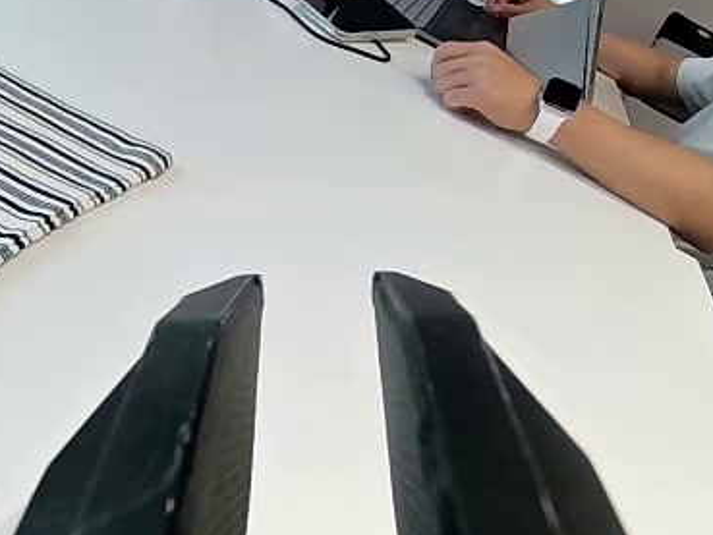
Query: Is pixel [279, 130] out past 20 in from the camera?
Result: No.
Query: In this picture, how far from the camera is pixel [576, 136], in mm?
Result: Approx. 589 mm.
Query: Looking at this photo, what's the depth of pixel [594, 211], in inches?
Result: Approx. 21.9 in.
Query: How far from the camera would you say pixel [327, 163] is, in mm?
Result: Approx. 413 mm.
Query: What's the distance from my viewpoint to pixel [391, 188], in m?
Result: Approx. 0.425 m.
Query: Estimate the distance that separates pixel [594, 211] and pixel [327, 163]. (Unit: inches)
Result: Approx. 11.1 in.
